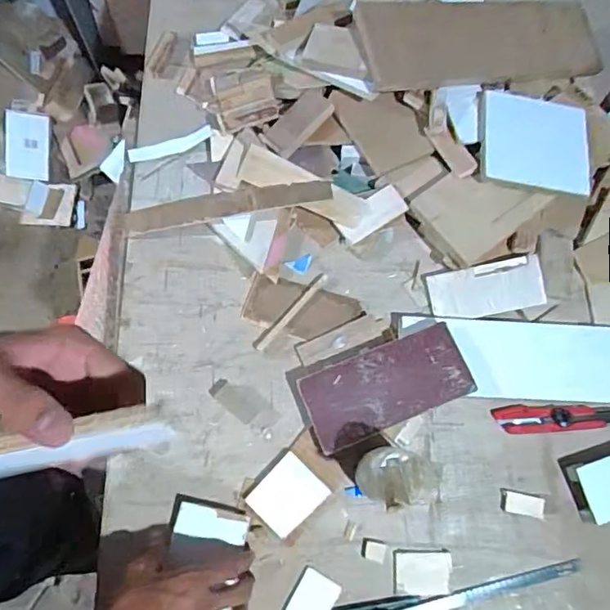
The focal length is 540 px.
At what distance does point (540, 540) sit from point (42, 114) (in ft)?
4.83

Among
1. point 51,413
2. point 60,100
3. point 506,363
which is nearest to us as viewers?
point 51,413

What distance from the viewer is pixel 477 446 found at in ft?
2.11

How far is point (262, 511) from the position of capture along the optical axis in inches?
23.61

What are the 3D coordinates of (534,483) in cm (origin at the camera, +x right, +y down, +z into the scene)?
(27.0, 21.0, 63.0)

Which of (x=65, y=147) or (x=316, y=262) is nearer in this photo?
(x=316, y=262)

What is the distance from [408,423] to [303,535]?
0.573 ft

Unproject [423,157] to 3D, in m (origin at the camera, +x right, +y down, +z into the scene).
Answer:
(0.158, -0.196, 0.709)

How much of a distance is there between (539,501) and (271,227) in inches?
18.14

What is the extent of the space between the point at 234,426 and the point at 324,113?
41.5 cm

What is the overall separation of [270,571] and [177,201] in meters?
0.47

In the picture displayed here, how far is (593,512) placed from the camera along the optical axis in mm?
613

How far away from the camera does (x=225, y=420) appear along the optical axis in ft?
2.09

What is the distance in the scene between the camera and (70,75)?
148.5cm

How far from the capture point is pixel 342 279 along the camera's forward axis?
698 mm

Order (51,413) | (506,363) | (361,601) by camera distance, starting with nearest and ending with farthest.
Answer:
(51,413) → (361,601) → (506,363)

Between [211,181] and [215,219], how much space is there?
6.0 centimetres

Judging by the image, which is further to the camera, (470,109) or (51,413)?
(470,109)

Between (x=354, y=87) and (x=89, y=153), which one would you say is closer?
(x=354, y=87)

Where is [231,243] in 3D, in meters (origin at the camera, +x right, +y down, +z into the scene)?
(-0.094, -0.079, 0.684)

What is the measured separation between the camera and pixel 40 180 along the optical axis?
4.732 feet

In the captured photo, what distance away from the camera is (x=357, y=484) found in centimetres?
61.0

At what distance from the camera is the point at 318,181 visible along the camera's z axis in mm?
683
